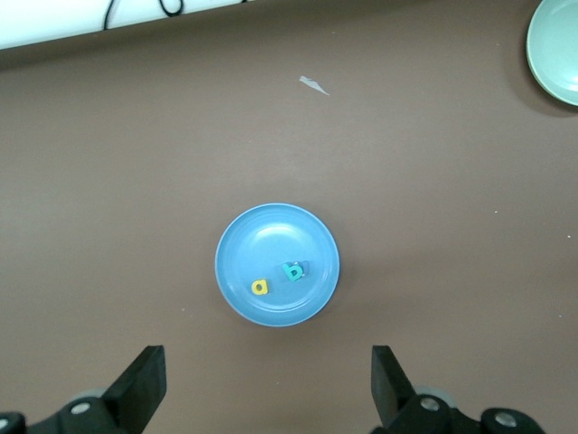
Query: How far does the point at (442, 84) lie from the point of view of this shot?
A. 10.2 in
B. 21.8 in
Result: B.
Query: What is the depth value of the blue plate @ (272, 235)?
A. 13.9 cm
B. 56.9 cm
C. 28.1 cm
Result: B.
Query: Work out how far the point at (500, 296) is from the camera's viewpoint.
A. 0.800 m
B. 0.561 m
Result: B.
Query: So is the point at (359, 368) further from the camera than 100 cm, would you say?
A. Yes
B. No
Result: B.
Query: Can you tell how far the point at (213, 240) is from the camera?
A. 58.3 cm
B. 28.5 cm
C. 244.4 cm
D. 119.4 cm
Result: A.
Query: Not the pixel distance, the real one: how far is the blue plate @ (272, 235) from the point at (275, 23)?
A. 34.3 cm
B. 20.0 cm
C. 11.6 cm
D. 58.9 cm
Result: A.
